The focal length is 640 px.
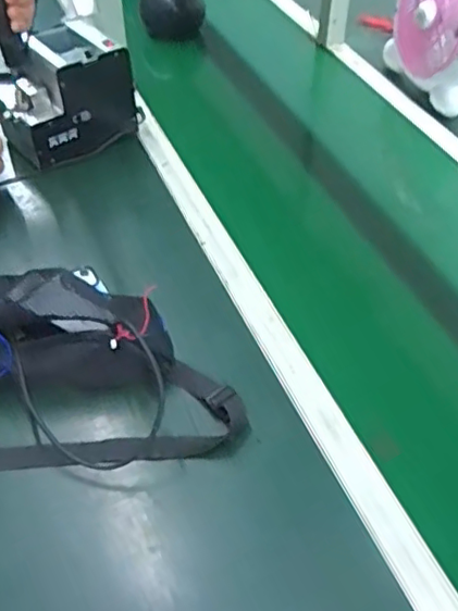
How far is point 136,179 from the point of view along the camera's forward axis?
0.94 m

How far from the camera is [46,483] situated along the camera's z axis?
61.1 cm

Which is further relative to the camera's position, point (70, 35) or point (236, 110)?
point (236, 110)

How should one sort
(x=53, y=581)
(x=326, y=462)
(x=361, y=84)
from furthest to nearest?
1. (x=361, y=84)
2. (x=326, y=462)
3. (x=53, y=581)

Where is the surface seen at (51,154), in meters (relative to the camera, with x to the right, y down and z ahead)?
(-0.259, -0.220, 0.958)

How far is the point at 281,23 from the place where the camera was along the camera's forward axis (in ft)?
4.69

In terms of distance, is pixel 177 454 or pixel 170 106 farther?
pixel 170 106

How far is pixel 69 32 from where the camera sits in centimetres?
96.5

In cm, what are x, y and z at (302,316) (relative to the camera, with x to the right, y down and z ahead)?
(15.3, 2.4, 132.4)

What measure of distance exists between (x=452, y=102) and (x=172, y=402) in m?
0.72

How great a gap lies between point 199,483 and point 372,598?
190 millimetres

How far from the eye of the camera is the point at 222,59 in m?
1.28

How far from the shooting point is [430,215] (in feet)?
4.08

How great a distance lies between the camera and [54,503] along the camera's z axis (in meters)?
0.60

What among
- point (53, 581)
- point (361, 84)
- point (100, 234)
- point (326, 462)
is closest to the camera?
point (53, 581)

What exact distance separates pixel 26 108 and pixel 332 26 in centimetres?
62.0

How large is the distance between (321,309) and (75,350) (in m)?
0.73

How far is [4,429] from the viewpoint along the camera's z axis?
0.65 m

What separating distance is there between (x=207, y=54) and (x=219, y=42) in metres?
0.03

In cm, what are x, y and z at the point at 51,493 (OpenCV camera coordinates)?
(-16.6, 17.7, 60.5)

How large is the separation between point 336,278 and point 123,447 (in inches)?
29.63

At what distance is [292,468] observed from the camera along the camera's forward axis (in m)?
0.63

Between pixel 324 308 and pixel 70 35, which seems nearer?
pixel 70 35
